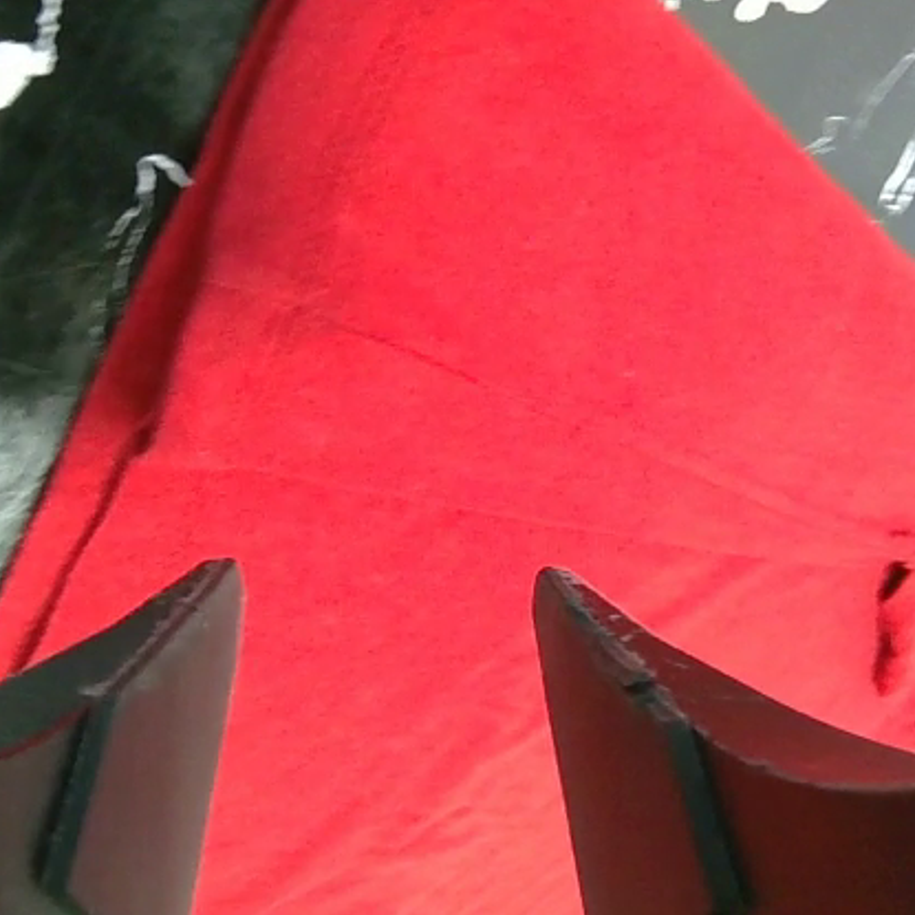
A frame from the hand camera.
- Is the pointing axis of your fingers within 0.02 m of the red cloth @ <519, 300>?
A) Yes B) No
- B
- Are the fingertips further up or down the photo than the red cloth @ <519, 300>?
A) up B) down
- B
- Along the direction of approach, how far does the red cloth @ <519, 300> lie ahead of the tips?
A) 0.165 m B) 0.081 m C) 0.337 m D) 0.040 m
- B
